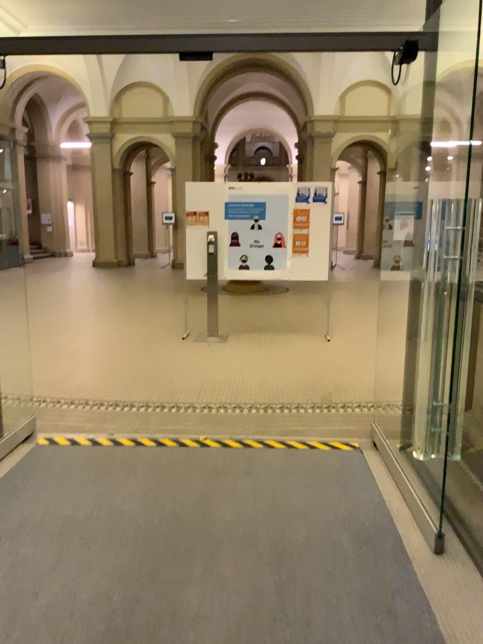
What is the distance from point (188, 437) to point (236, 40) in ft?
8.23

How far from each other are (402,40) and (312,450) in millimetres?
2518

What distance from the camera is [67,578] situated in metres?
2.18

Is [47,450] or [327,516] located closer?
[327,516]

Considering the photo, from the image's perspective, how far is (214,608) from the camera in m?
2.01

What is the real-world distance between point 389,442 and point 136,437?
171cm

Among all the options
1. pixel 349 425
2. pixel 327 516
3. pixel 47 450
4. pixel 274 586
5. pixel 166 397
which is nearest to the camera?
pixel 274 586

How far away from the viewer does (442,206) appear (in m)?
2.14

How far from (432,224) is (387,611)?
151 centimetres

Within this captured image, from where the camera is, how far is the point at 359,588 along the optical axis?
2117mm

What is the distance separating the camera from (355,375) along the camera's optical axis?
499 cm

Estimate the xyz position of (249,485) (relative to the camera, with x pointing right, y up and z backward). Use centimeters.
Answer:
(5, -95, -298)

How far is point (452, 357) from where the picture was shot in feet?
7.48

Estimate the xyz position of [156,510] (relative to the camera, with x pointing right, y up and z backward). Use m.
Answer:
(-0.43, -0.99, -2.71)

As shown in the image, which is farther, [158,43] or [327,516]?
[158,43]

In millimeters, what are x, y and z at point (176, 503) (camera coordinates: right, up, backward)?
(-336, -983, -2785)

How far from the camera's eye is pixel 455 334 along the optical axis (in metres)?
2.25

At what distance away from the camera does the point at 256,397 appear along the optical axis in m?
4.48

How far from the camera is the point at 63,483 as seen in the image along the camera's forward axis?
299 cm

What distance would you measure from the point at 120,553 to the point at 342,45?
290cm

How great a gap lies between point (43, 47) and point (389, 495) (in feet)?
10.5

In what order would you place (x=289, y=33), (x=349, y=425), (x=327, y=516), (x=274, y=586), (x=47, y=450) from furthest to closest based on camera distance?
(x=349, y=425), (x=47, y=450), (x=289, y=33), (x=327, y=516), (x=274, y=586)
